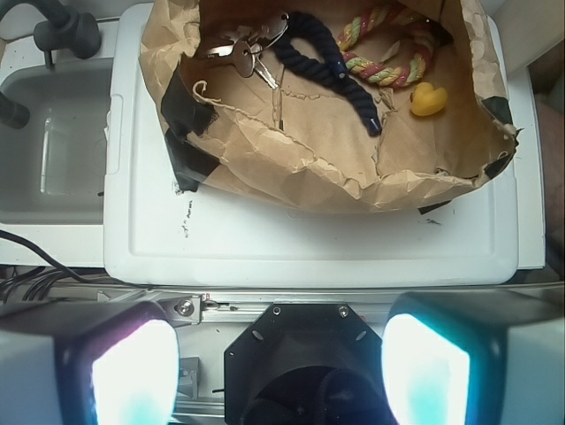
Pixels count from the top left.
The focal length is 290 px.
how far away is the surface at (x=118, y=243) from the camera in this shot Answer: Around 28.0 centimetres.
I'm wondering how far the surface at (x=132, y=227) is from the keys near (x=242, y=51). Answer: Around 20.4 centimetres.
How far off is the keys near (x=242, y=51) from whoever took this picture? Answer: Around 28.1 centimetres.
